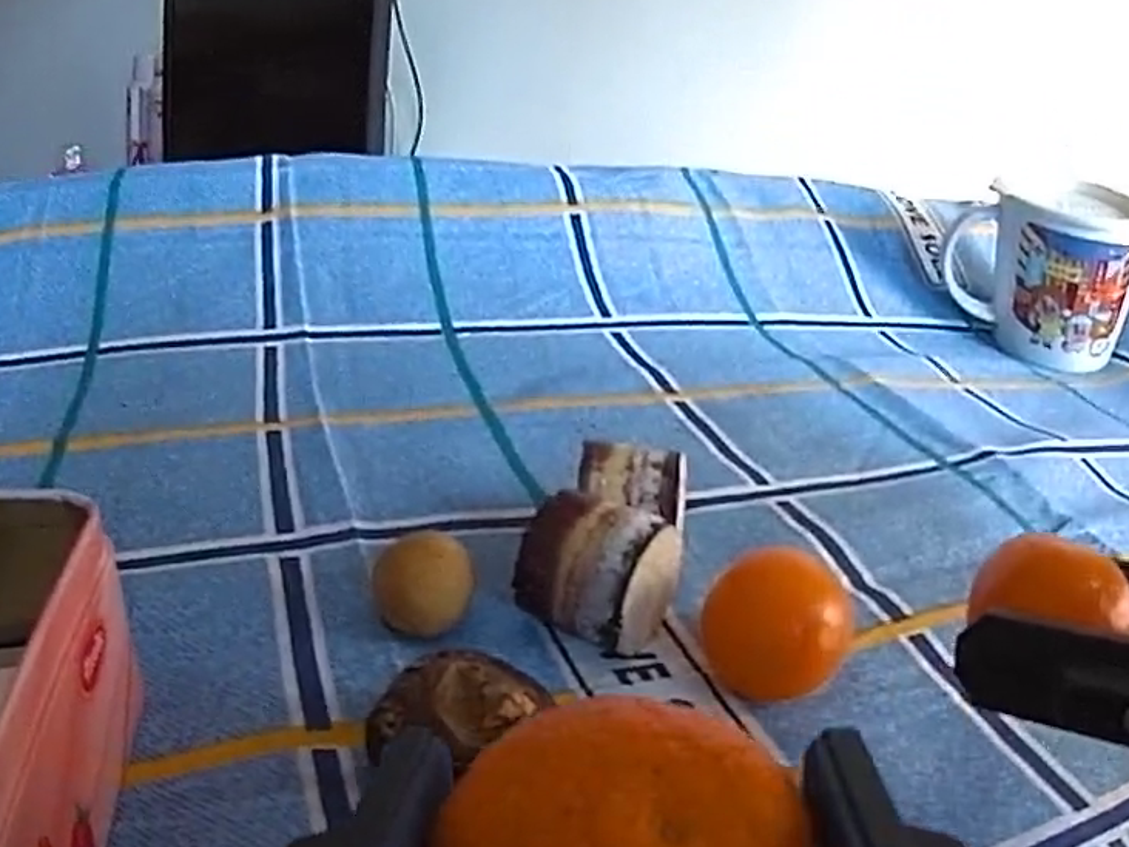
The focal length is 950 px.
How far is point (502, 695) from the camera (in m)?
0.174
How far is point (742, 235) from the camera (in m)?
0.496
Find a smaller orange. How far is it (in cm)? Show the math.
Position in the image: (775, 611)
Edge pixels: (752, 549), (800, 694)
Size in the image = √((800 - 752)² + (694 - 549)²) = 153 px
Physical size ≈ 3.5 cm
Depth = focal length · physical size / size in the image = 950 · 3.5 / 153 = 21.7 cm
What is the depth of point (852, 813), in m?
0.097
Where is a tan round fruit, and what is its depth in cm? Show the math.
Position in the image: (423, 576)
Edge pixels: (372, 584), (472, 584)
Size in the image = 472 - 372 = 100 px
Physical size ≈ 2.4 cm
Depth = focal length · physical size / size in the image = 950 · 2.4 / 100 = 22.8 cm
